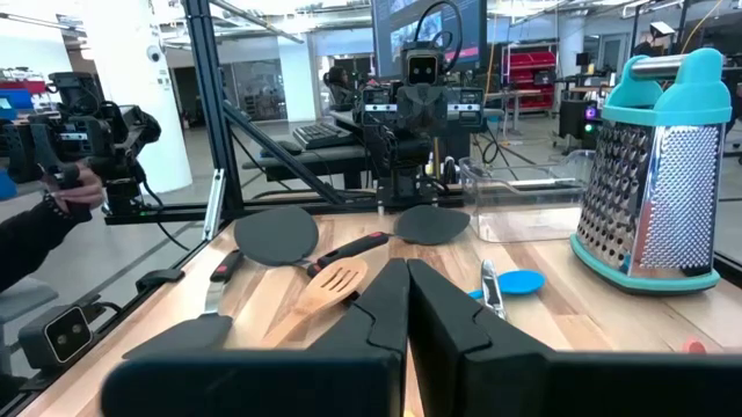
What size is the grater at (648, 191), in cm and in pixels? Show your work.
True size ≈ 25.6 cm
Endpoints: (642, 292), (658, 58)
Apparent size = √((658 - 642)² + (292 - 58)²) = 235 px
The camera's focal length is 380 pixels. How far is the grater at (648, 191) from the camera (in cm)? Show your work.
Distance = focal length × true size / apparent size = 380 × 25.6 / 235 = 41.4 cm
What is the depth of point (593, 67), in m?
4.73
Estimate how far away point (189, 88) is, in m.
4.75
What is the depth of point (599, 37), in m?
4.67
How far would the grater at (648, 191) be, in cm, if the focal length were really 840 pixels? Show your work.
Distance = focal length × true size / apparent size = 840 × 25.6 / 235 = 91.5 cm
